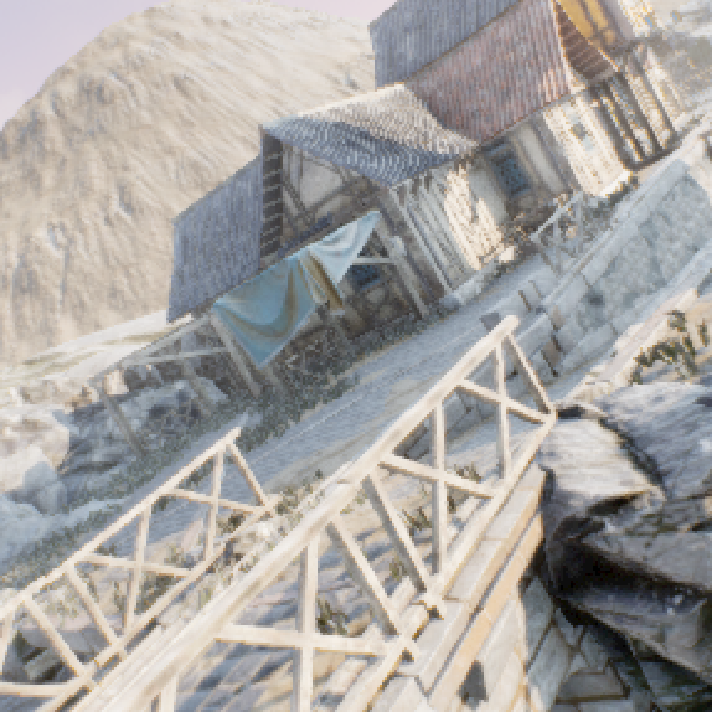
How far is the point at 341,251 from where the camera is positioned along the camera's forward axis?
1790cm

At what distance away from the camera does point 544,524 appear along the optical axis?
6.62 metres

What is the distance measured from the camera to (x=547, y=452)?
7.01 m

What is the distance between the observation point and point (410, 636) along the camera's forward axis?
17.1 ft

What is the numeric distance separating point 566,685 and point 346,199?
1500 centimetres

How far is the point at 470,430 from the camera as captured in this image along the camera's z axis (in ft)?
37.9

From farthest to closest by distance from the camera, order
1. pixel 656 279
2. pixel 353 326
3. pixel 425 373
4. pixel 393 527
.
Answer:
pixel 353 326
pixel 656 279
pixel 425 373
pixel 393 527

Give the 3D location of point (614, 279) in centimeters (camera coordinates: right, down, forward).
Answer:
(545, -166, 1641)

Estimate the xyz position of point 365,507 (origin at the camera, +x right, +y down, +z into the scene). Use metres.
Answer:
(0.13, 1.69, 9.22)

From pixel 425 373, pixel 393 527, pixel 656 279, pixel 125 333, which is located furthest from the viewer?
pixel 125 333

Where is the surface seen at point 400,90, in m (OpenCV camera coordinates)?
(1.49, -8.70, 25.18)

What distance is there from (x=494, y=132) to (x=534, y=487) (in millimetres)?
17374

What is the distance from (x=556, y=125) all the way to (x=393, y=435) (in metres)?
18.8

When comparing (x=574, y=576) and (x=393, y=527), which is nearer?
(x=393, y=527)

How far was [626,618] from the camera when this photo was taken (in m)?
6.32

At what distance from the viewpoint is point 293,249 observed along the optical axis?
71.1ft

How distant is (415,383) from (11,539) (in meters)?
11.3

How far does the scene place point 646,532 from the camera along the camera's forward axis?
19.7 feet

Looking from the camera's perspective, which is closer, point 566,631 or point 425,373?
point 566,631

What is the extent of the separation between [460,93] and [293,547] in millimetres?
21406

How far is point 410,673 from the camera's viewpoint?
512 centimetres

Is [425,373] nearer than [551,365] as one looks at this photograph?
No

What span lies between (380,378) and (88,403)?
59.3ft
